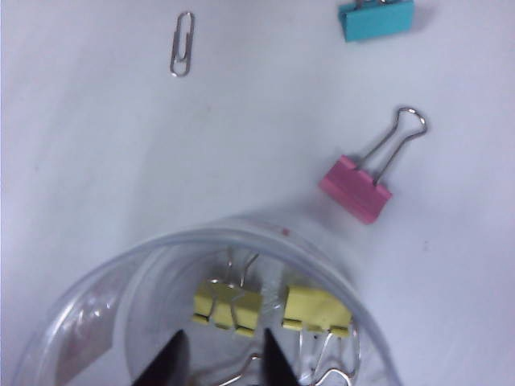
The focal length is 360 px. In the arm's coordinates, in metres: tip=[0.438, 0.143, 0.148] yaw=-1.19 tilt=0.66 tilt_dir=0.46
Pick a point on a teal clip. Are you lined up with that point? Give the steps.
Teal clip: pixel (376, 17)
Spot straight below the gripper: (249, 297)
Gap right in the image: about 0.049 m
Gap up in the image: about 0.109 m
Image right, in the arm's axes = (cos(yaw), sin(yaw)) = (cos(-1.19), sin(-1.19)) = (0.372, -0.928)
Image up, in the arm's axes = (-sin(yaw), cos(yaw)) = (0.928, 0.372)
Move = gap right * image right + gap up * image up = 0.049 * (0.372, -0.928) + 0.109 * (0.928, 0.372) = (0.119, -0.005) m
New position = tip + move = (0.438, 0.143) + (0.119, -0.005) = (0.557, 0.138) m
Length of the move = sqrt(0.119^2 + (-0.005)^2) = 0.119 m
Lined up (within 0.02 m)? 0.119 >= 0.02, so no
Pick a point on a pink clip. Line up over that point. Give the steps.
Pink clip: pixel (356, 189)
Spot straight below the gripper: (249, 297)
Gap right in the image: about 0.042 m
Gap up in the image: about 0.043 m
Image right, in the arm's axes = (cos(yaw), sin(yaw)) = (cos(-1.19), sin(-1.19)) = (0.372, -0.928)
Image up, in the arm's axes = (-sin(yaw), cos(yaw)) = (0.928, 0.372)
Move = gap right * image right + gap up * image up = 0.042 * (0.372, -0.928) + 0.043 * (0.928, 0.372) = (0.056, -0.023) m
New position = tip + move = (0.438, 0.143) + (0.056, -0.023) = (0.494, 0.120) m
Length of the move = sqrt(0.056^2 + (-0.023)^2) = 0.061 m
Lined up already (within 0.02 m)? 0.061 >= 0.02, so no
